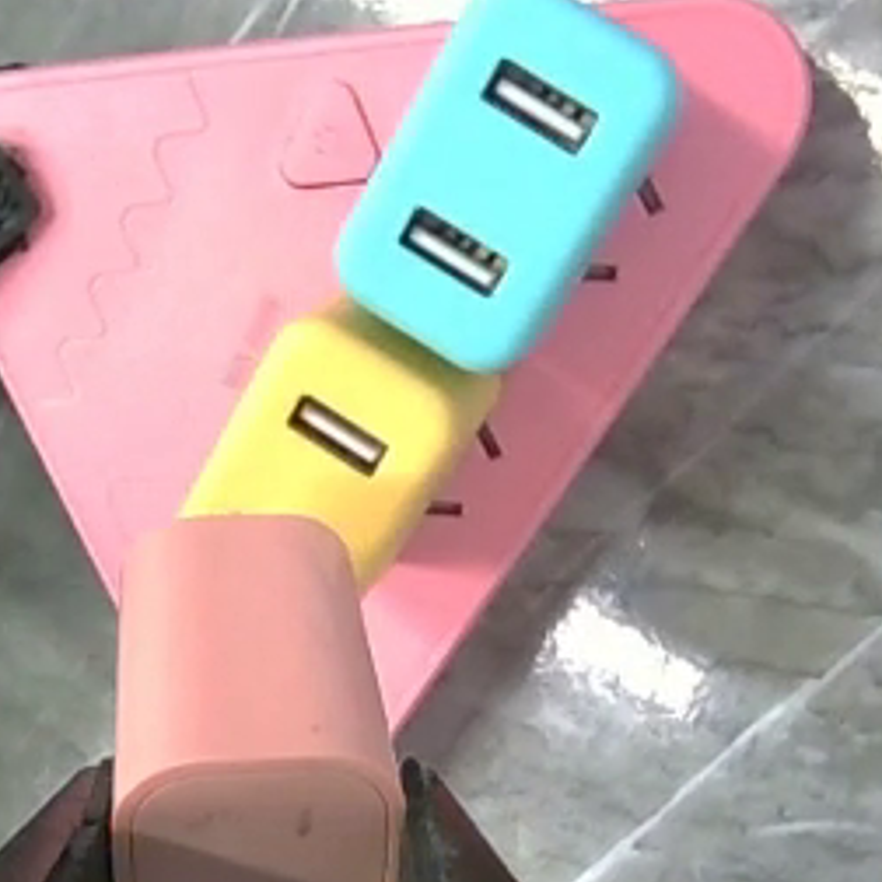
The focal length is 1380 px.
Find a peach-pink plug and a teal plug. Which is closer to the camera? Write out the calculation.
Peach-pink plug: at (257, 799), depth ≈ 12.3 cm
Teal plug: at (512, 162), depth ≈ 15.1 cm
Compare the depths: 12.3 < 15.1
Answer: peach-pink plug
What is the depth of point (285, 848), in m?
0.12
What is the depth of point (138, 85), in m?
0.20
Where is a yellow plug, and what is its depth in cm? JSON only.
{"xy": [362, 432], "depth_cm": 16.7}
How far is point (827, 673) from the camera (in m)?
0.22
